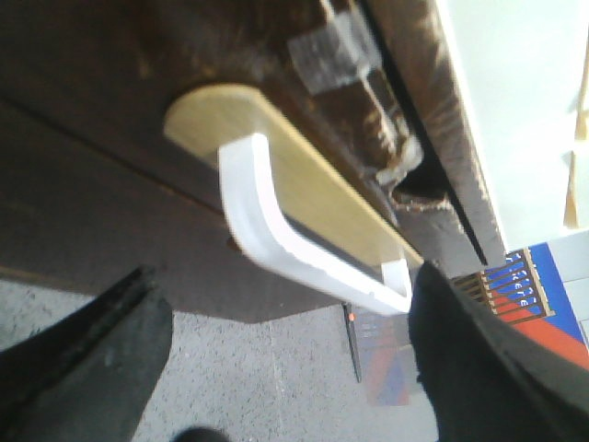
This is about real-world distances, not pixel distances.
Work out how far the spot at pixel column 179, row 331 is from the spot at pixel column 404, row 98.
About 23.8 centimeters apart.
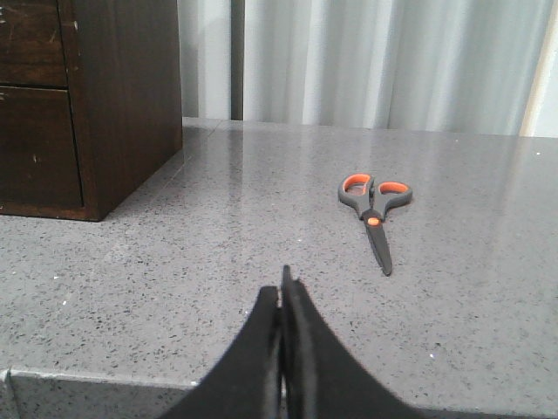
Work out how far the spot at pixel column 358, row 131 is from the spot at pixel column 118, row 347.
About 60.9 centimeters apart.
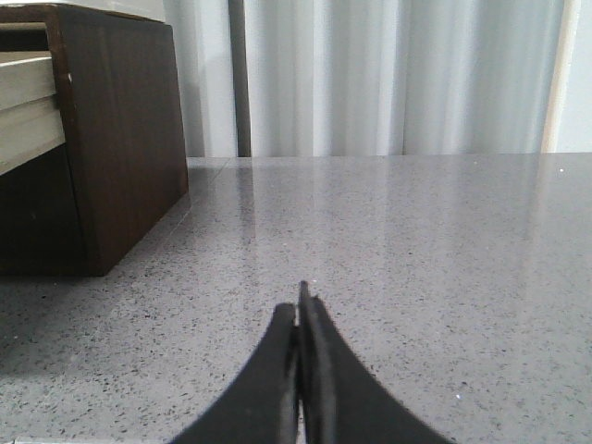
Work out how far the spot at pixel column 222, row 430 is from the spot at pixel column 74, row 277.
About 36.1 centimeters apart.
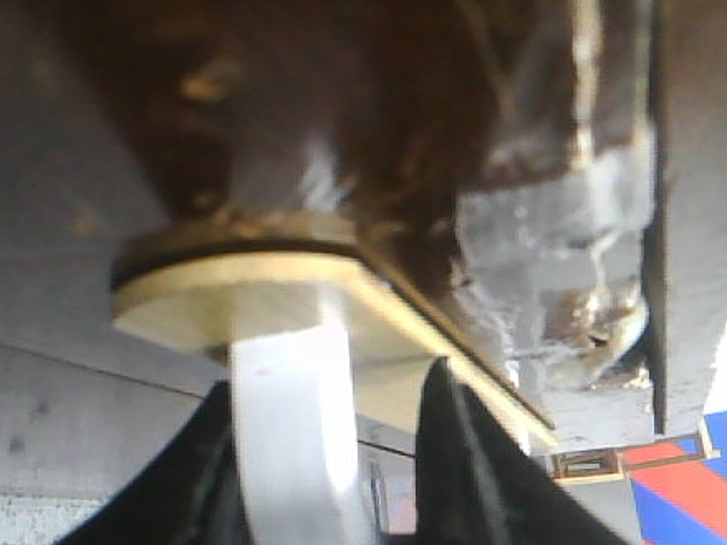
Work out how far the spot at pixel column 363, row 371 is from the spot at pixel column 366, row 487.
About 2.3 centimeters apart.
